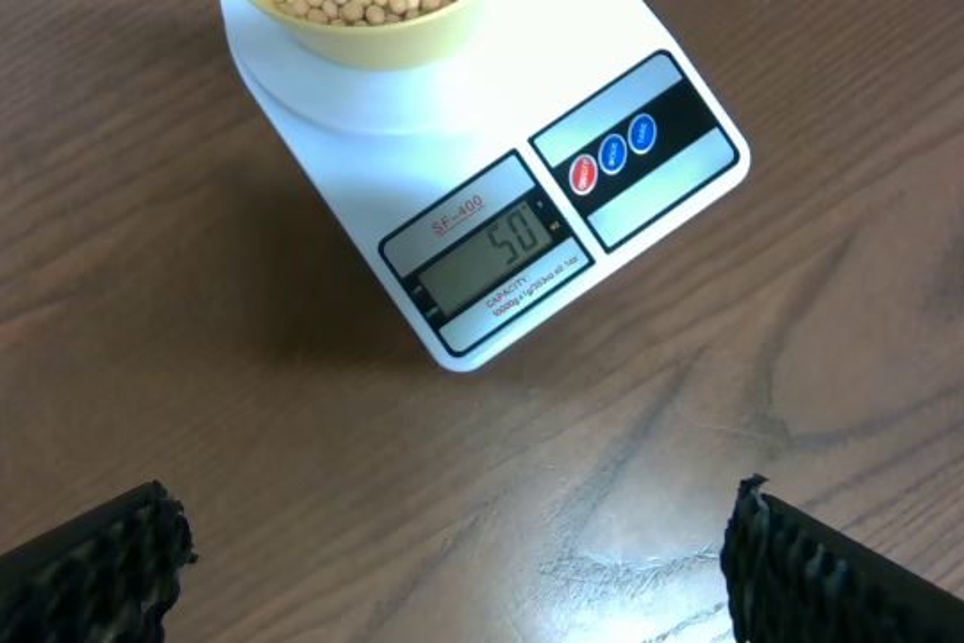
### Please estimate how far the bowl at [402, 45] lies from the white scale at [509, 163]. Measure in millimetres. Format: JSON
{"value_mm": 62}

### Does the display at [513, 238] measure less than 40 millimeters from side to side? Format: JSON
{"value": true}

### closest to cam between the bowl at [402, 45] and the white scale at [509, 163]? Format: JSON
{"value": "bowl"}

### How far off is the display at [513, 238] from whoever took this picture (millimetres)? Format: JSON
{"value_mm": 228}

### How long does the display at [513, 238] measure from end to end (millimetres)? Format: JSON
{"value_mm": 51}

